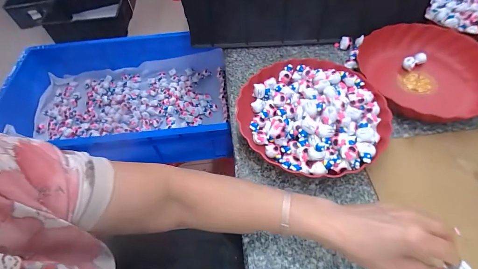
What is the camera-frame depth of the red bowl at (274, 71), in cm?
44.2
